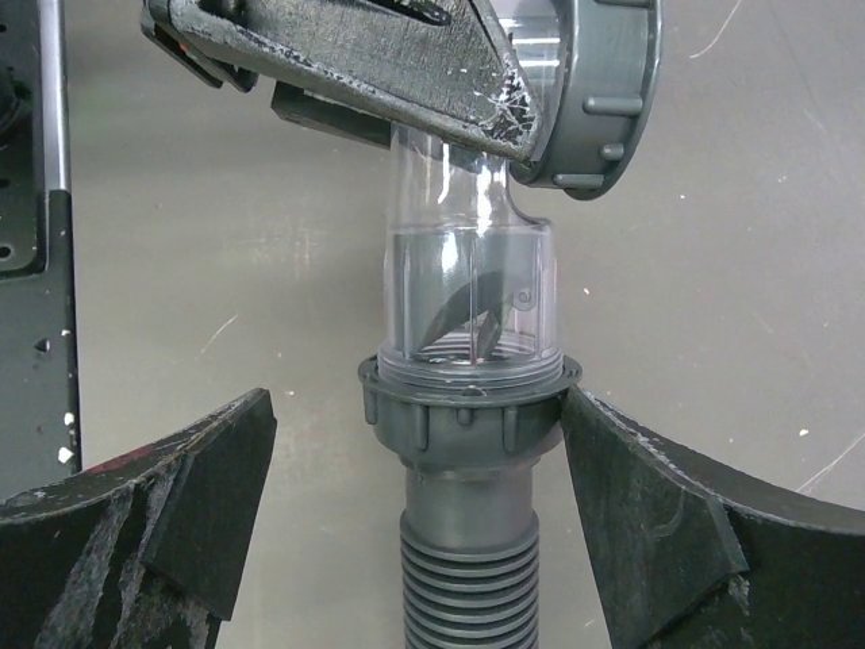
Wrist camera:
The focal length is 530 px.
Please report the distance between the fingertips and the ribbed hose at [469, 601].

5.6 cm.

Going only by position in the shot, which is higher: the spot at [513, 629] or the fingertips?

The fingertips.

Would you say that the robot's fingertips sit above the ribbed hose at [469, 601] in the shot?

Yes.

